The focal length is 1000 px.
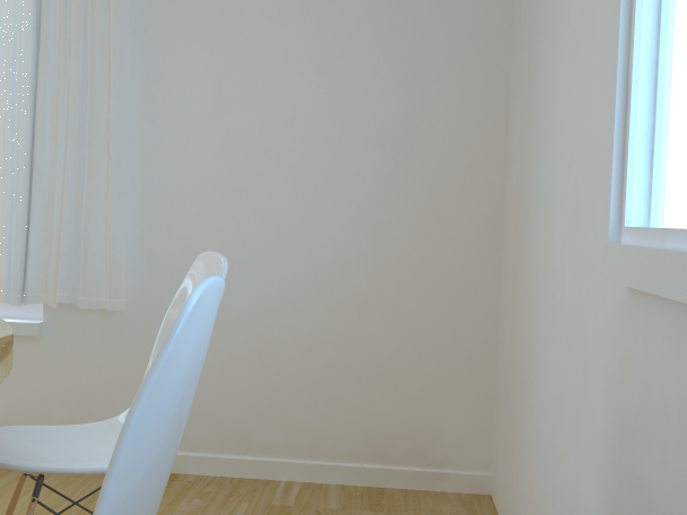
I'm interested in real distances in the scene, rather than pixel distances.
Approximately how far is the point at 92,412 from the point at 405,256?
132cm

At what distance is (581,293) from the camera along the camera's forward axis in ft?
7.14

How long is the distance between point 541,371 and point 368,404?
1151 millimetres

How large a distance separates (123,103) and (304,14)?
2.43 ft

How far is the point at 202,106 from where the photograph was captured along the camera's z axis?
3.68m

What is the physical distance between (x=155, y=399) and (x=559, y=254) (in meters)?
1.45

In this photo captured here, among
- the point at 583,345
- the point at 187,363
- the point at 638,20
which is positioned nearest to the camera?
the point at 187,363

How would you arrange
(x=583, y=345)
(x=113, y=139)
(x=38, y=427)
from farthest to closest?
(x=113, y=139) > (x=38, y=427) > (x=583, y=345)

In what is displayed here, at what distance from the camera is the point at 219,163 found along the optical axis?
12.1 ft

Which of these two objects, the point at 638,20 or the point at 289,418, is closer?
the point at 638,20

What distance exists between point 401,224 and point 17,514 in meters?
1.65

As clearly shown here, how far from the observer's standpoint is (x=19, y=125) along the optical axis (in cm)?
360

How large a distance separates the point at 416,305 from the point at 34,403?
150 cm

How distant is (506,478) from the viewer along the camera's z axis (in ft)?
10.7

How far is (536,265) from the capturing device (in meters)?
2.83

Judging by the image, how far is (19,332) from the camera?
3.70 m

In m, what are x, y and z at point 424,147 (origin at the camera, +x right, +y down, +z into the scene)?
(0.29, -0.40, 3.65)

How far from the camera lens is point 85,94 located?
3628 mm

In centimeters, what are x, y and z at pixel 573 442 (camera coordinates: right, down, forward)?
(49, 40, 220)

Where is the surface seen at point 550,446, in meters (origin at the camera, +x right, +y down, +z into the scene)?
(0.50, 0.46, 2.47)

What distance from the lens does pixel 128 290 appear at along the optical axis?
12.2ft

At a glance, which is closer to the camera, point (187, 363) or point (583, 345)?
point (187, 363)
